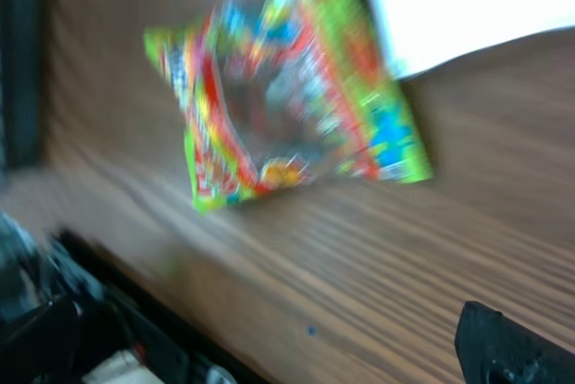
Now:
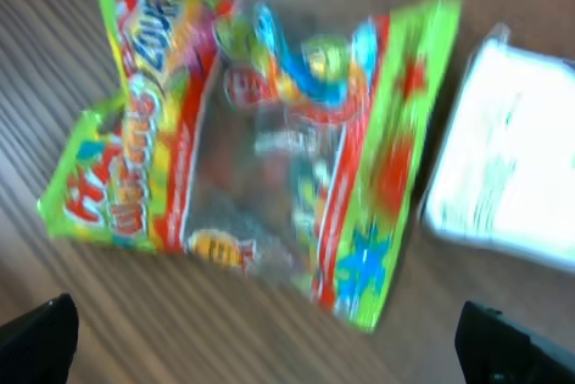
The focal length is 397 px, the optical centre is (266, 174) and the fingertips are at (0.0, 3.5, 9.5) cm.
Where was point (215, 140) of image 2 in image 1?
[247, 109]
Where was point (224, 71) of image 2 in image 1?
[222, 62]
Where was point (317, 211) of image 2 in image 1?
[333, 113]
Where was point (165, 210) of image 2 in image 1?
[238, 164]
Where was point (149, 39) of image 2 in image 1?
[177, 73]
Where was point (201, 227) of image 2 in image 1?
[264, 163]
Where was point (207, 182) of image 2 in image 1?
[259, 136]
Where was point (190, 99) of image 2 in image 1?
[209, 90]
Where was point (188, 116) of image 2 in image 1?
[213, 100]
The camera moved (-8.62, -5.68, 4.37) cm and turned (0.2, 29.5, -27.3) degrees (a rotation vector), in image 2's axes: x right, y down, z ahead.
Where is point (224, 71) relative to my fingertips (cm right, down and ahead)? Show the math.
In image 1: (222, 62)
Lens distortion: small
With the camera's turn undone = (222, 62) rotated by (-0.2, -29.5, 27.3) degrees = (64, -19)
Parallax in x = 64 - 224 = -160 px
Pixels from centre = 64 - 266 = -202 px
Depth = (focal length × move right - pixels from centre × move ahead) / parallax = (397 × (-8.62) - (-202) × 4.37) / (-160) = (-3422.14 - (-882.74)) / (-160) = -2539.4 / (-160) = 15.9 cm
Right of the camera = (x - centre x) × depth / focal length = (224 - 266) × 15.9 / 397 = -1.7 cm
Down from the camera = (y - centre y) × depth / focal length = (71 - 174) × 15.9 / 397 = -4.1 cm
From the fingertips = (right, down, depth) - fingertips = (-1.7, -4.1, 15.9) - (0.0, 3.5, 9.5) = (-1.7, -7.6, 6.4) cm
Is that point where the fingertips would close? no
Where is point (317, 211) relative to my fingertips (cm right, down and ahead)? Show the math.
In image 1: (333, 113)
Lens distortion: small
With the camera's turn undone = (333, 113) rotated by (-0.2, -29.5, 27.3) degrees = (152, 102)
Parallax in x = 152 - 317 = -165 px
Pixels from centre = 152 - 266 = -114 px
Depth = (focal length × move right - pixels from centre × move ahead) / parallax = (397 × (-8.62) - (-114) × 4.37) / (-165) = (-3422.14 - (-498.18)) / (-165) = -2923.96 / (-165) = 17.7 cm
Right of the camera = (x - centre x) × depth / focal length = (317 - 266) × 17.7 / 397 = 2.3 cm
Down from the camera = (y - centre y) × depth / focal length = (211 - 174) × 17.7 / 397 = 1.6 cm
From the fingertips = (right, down, depth) - fingertips = (2.3, 1.6, 17.7) - (0.0, 3.5, 9.5) = (2.3, -1.9, 8.2) cm
Is that point where the fingertips would close? no
